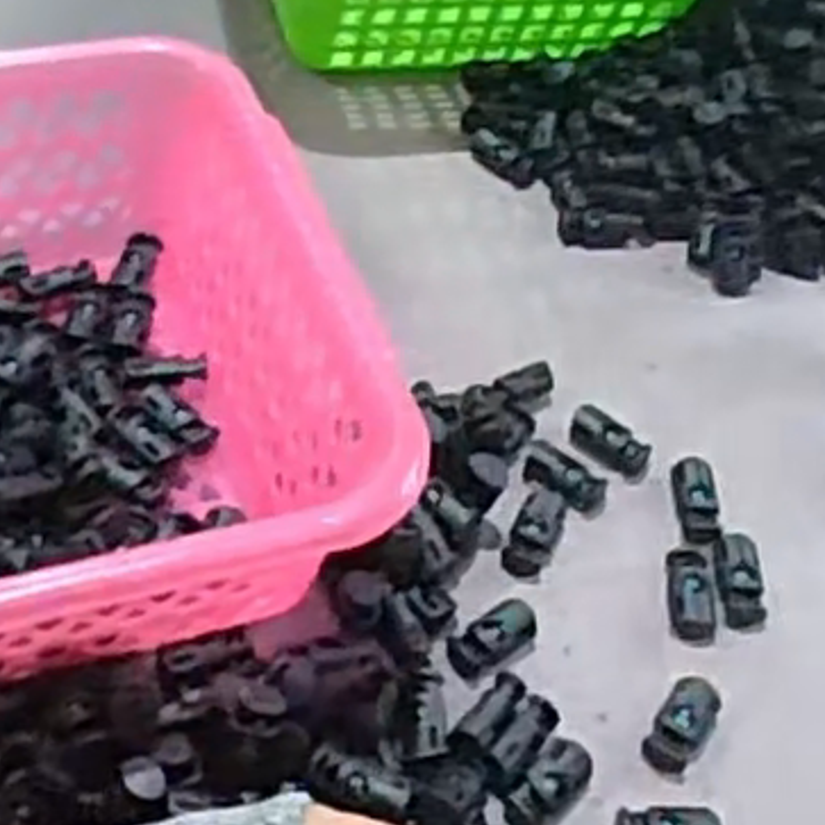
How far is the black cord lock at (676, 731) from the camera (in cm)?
42.8
